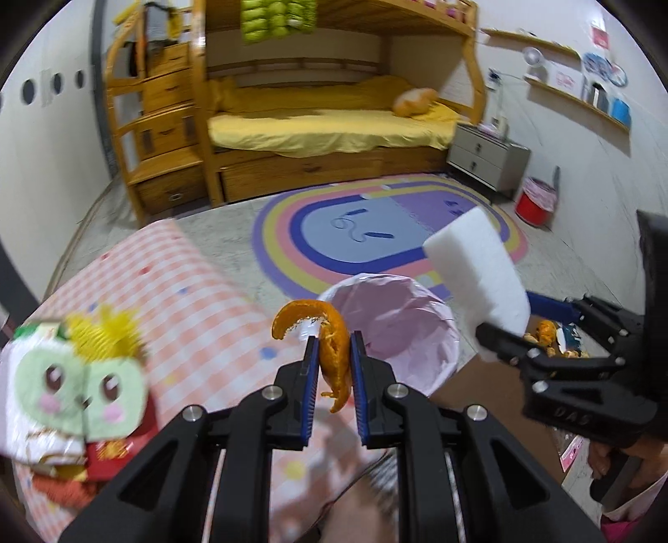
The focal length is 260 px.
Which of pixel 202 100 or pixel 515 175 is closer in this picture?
pixel 202 100

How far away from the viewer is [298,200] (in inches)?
48.61

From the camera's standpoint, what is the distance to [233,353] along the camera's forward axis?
0.21 m

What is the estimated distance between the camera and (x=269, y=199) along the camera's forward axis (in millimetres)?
1237

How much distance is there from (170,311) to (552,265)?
1.57 metres

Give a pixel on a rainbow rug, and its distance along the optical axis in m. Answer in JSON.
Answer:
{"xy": [375, 233], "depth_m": 1.064}

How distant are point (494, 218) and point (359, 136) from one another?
0.91 meters

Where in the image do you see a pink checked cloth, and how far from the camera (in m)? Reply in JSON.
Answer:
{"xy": [180, 292], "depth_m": 0.256}

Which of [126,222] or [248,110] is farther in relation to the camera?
[248,110]

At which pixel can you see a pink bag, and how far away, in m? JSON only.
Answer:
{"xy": [400, 317], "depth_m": 0.522}

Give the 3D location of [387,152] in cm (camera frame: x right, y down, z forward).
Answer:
(31.9, -76.8, 136.8)

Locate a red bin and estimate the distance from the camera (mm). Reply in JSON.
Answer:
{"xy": [534, 205], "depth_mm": 1194}

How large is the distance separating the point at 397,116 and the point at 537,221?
1.30 metres

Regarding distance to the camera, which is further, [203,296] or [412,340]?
[412,340]

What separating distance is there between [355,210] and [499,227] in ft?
2.69

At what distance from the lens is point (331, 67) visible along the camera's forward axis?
195.0 centimetres

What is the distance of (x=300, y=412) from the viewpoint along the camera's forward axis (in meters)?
0.07

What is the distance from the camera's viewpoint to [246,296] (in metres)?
0.29

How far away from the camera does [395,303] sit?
1.695 feet

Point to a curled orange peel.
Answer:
(329, 338)

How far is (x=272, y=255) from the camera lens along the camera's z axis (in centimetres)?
93.8

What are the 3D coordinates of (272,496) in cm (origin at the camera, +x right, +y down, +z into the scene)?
(-4.2, 14.8, 12.8)

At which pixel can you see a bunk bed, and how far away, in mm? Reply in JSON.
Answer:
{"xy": [326, 125], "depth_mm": 1169}
